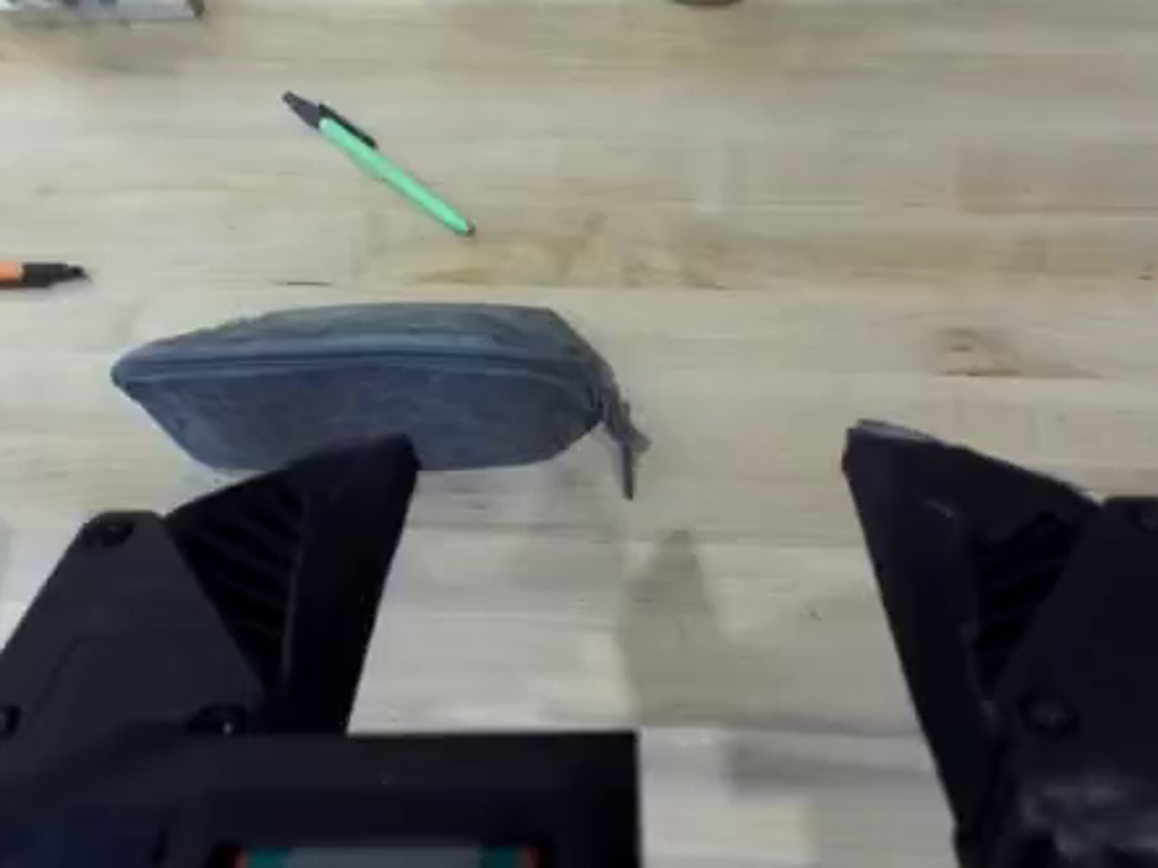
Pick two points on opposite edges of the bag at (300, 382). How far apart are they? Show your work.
Real span ≈ 24.2 cm
Endpoints: (113, 370), (624, 404)
Span in pixels = √((624 − 113)² + (404 − 370)²) = 512 px
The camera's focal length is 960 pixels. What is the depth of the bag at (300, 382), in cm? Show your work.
Depth = focal length × real span / span in pixels = 960 × 24.2 / 512 = 45.4 cm
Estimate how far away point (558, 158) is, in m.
0.55
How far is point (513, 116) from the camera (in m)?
0.56
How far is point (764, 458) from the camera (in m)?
0.49
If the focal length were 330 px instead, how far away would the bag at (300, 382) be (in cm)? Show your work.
Depth = focal length × real span / span in pixels = 330 × 24.2 / 512 = 15.6 cm
